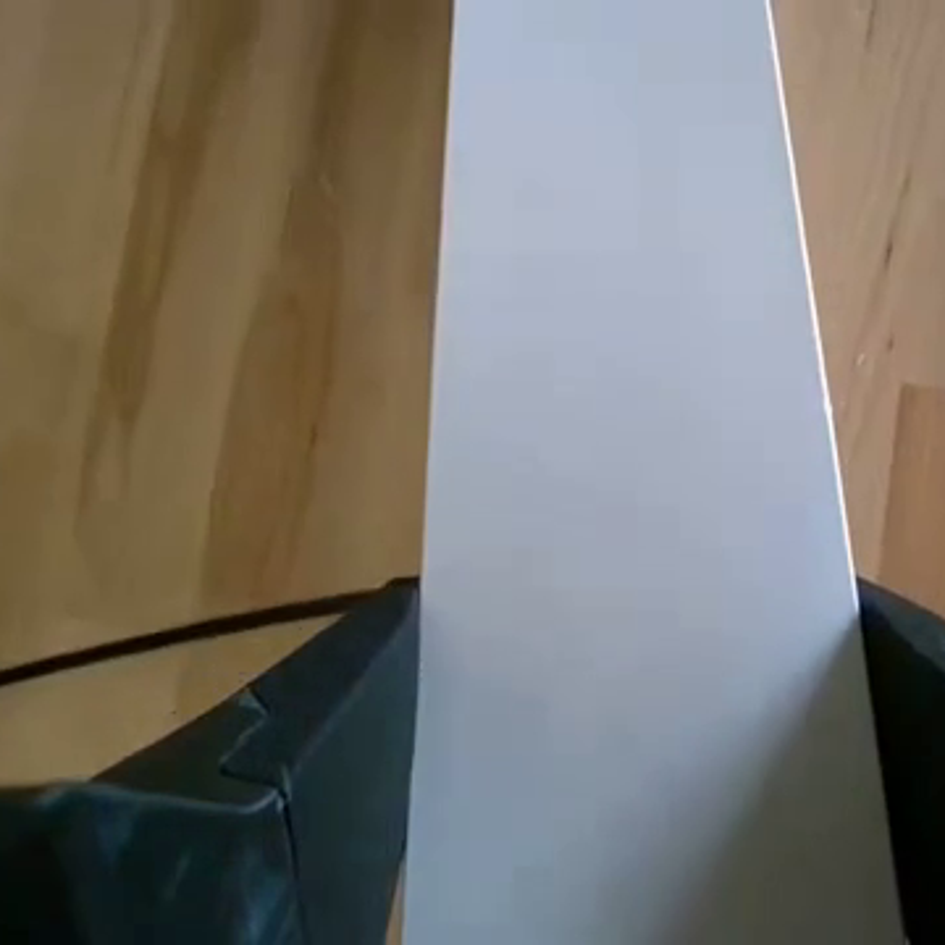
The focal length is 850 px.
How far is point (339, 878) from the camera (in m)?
0.07
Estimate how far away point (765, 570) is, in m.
0.09
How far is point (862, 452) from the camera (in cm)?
20.5
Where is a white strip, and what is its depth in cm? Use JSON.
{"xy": [649, 770], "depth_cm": 8.4}
